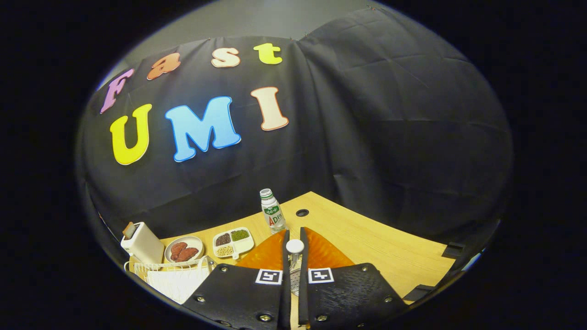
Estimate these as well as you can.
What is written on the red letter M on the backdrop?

The M is blue, with no writing visible on it.

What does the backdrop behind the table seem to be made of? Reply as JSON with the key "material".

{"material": "fabric"}

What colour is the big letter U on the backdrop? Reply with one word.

Yellow

Checking: how far is point (197, 131) from my camera right now in centimeters? Use a full sentence.

The picture puts point (197, 131) at a depth of 58.7 cm.

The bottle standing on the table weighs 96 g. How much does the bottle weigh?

96 g

